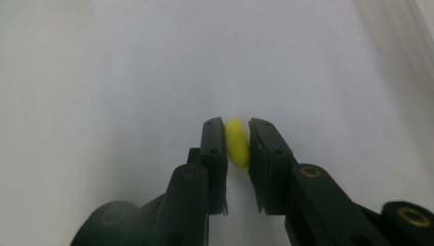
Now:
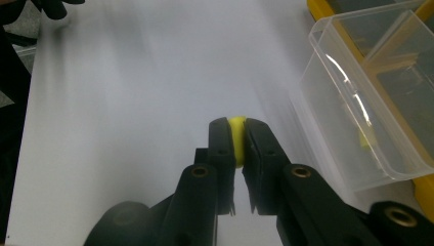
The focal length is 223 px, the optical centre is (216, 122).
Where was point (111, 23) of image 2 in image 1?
out of view
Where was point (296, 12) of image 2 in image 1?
out of view
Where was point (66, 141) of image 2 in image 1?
[33, 44]
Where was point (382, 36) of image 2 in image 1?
out of view
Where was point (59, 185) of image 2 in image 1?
[27, 105]
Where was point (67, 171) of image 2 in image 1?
[36, 87]
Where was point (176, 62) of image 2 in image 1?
out of view
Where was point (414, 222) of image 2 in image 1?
on the gripper
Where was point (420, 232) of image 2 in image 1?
on the gripper
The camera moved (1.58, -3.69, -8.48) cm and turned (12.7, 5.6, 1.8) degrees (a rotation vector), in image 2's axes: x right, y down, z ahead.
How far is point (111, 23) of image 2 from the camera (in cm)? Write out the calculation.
Same point in image 1: out of view, so can't triangulate
Estimated depth ≈ 30.6 cm
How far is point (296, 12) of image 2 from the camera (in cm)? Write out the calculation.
Same point in image 1: out of view, so can't triangulate
Estimated depth ≈ 31.0 cm
